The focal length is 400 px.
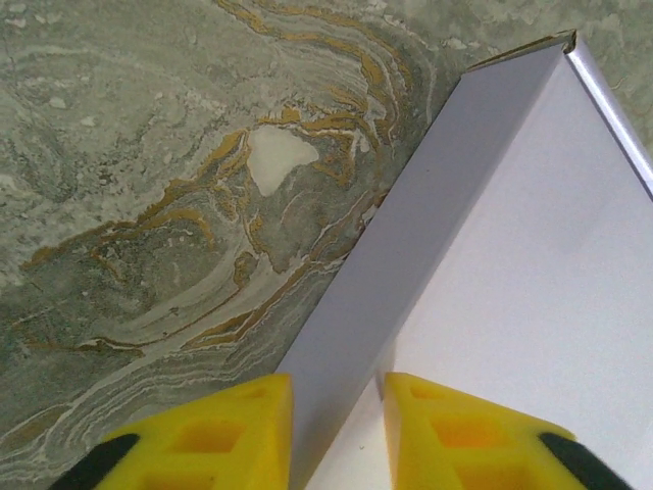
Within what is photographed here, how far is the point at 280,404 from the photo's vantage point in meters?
0.076

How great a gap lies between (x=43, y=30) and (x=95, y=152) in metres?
0.028

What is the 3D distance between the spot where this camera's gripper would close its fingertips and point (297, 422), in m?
0.017

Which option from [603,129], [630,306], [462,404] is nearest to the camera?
[462,404]

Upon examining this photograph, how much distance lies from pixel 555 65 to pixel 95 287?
13.3 centimetres

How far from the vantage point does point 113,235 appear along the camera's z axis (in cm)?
10.1

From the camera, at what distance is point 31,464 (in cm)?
10.0

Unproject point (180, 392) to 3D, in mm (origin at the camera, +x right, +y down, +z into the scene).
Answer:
(-43, 42, 114)

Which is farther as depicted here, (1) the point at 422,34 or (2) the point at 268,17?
(1) the point at 422,34

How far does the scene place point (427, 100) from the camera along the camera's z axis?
13.7 centimetres

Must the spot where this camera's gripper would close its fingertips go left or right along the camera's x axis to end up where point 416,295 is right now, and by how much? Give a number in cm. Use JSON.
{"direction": "right", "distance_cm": 1.9}

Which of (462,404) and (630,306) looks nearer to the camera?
(462,404)

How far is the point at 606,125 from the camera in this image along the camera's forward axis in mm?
117

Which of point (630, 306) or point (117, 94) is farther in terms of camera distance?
point (630, 306)

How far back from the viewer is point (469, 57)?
0.465ft

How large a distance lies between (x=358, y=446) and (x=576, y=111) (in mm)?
107

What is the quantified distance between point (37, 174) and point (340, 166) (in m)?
0.079

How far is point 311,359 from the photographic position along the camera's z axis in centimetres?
11.4

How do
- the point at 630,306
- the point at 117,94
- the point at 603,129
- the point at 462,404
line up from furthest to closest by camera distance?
1. the point at 630,306
2. the point at 603,129
3. the point at 117,94
4. the point at 462,404

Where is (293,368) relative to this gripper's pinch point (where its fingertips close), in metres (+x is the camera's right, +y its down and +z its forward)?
(-0.013, 0.001, 0.026)

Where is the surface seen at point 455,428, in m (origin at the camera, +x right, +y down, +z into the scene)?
(0.022, 0.032, 0.070)

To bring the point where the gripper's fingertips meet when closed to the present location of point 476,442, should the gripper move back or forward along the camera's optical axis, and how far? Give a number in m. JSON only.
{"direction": "back", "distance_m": 0.022}

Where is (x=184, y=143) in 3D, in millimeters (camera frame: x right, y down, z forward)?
(-39, -27, 105)

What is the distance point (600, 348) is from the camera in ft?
0.440

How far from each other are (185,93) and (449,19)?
0.093 m

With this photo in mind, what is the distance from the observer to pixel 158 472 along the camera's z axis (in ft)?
0.189

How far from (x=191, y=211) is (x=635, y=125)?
0.688 feet
